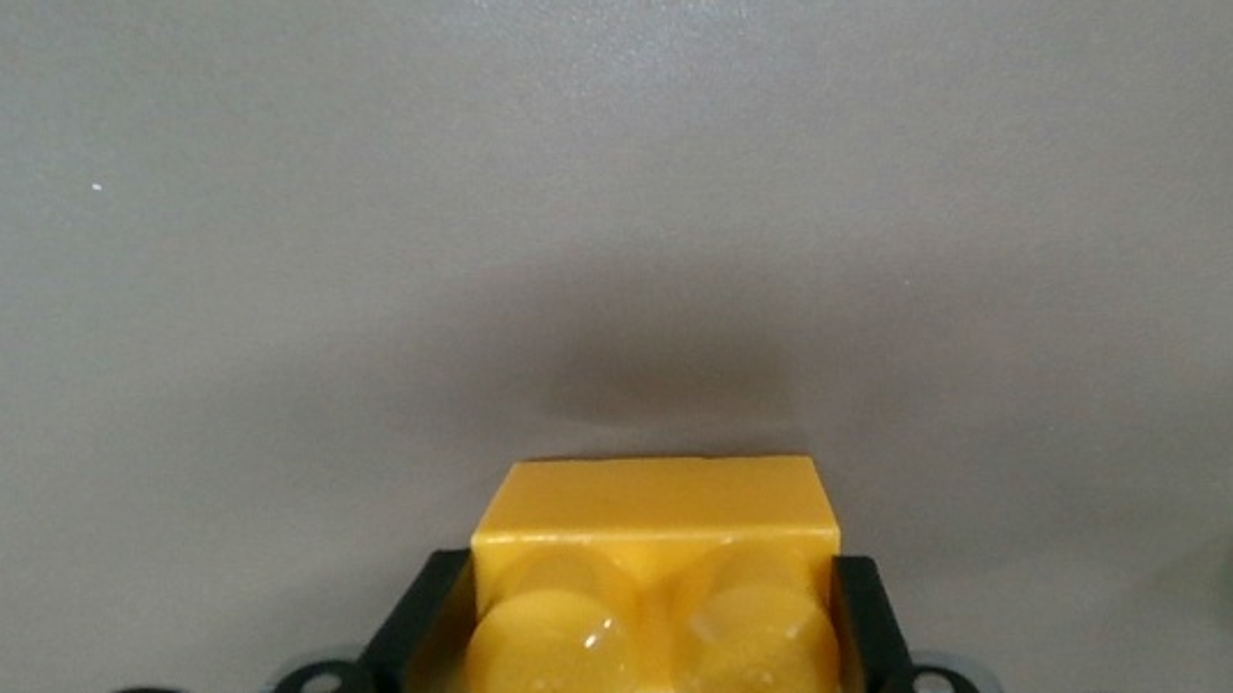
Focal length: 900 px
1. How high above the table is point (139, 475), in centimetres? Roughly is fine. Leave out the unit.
0
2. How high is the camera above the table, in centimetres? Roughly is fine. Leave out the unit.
18
